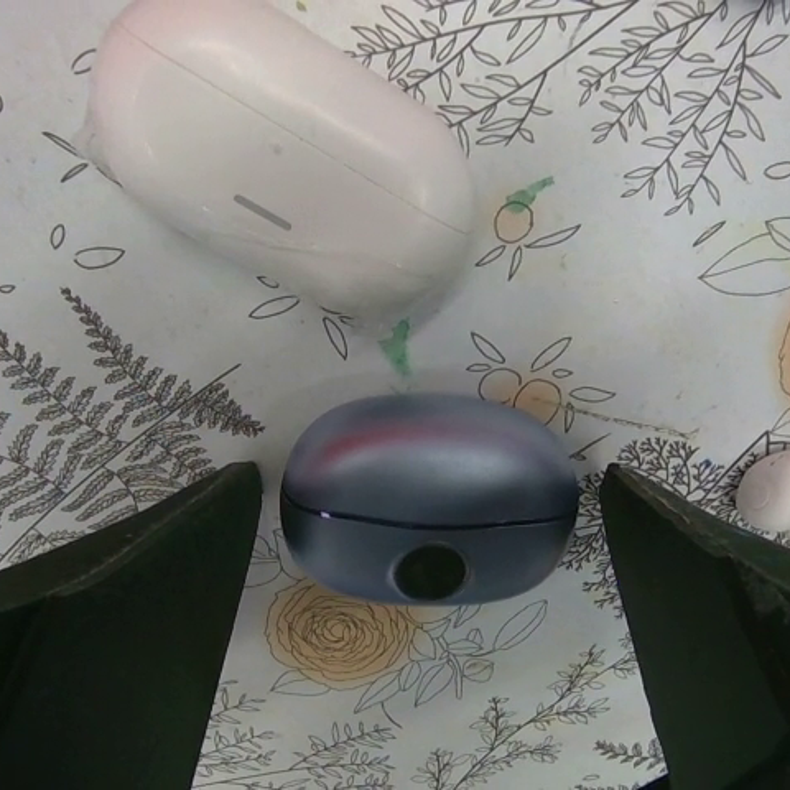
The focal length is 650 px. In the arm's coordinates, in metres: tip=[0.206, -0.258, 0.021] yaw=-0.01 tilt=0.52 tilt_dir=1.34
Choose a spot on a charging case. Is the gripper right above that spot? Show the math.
Charging case: pixel (422, 497)
Going straight down, the gripper lands at: (430, 478)
Offset right in the picture ≈ -0.004 m
Offset up in the picture ≈ 0.008 m (measured parallel to the ground, though from here the point appears below the landing spot)
Picture right, in the arm's axes = (cos(yaw), sin(yaw)) = (cos(-0.01), sin(-0.01)) = (1.000, -0.010)
Picture up, in the arm's axes = (-sin(yaw), cos(yaw)) = (0.010, 1.000)
Move = offset right × picture right + offset up × picture up = -0.004 × (1.000, -0.010) + 0.008 × (0.010, 1.000) = (-0.004, 0.008) m
New position = tip + move = (0.206, -0.258) + (-0.004, 0.008) = (0.202, -0.250) m
Distance to move = √((-0.004)² + 0.008²) = 0.009 m
Lined up (within 0.02 m)? 0.009 < 0.02, so yes
